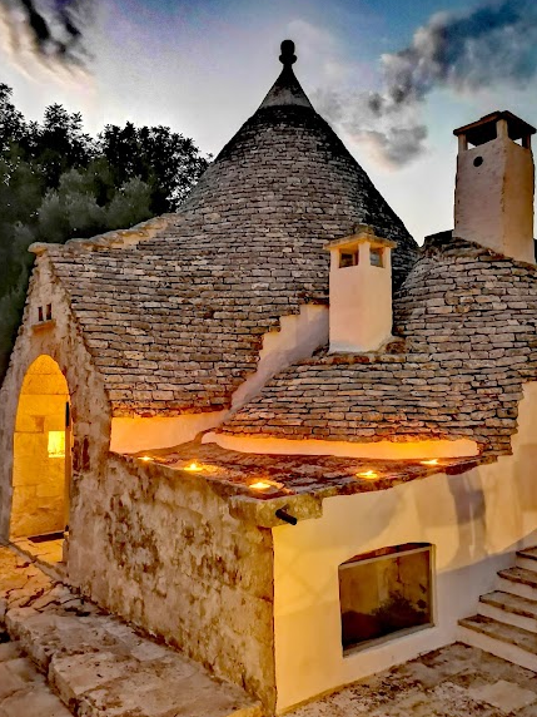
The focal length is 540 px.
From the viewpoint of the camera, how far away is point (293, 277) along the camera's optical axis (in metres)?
10.9

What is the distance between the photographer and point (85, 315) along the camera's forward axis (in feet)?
28.4

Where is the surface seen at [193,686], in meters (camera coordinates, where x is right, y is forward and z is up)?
(-0.75, 5.38, -3.28)

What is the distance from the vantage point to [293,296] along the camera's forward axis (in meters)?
10.5

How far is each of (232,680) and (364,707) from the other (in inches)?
51.5

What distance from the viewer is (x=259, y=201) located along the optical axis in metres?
12.3

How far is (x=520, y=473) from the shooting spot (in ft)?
23.6

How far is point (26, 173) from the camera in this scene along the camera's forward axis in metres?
20.2

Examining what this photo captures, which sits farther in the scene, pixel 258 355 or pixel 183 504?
pixel 258 355

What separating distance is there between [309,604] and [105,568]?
379cm

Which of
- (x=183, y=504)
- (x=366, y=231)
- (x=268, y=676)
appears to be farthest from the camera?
(x=366, y=231)

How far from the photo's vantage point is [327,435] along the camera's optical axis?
25.0ft

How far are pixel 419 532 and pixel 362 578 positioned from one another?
2.75 ft

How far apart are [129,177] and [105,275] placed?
13.3 metres

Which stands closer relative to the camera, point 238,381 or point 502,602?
point 502,602

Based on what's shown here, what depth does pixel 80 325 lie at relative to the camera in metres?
8.54

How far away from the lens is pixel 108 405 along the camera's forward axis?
7.91 meters

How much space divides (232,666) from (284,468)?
7.54ft

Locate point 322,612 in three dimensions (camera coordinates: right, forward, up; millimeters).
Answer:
(522, 5213, -2461)

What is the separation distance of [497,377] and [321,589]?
429cm

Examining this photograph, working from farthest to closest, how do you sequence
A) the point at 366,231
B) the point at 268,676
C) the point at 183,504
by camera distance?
the point at 366,231 > the point at 183,504 > the point at 268,676

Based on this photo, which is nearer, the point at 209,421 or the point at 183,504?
the point at 183,504

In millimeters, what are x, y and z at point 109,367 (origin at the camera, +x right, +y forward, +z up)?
(-2408, 8181, -143)
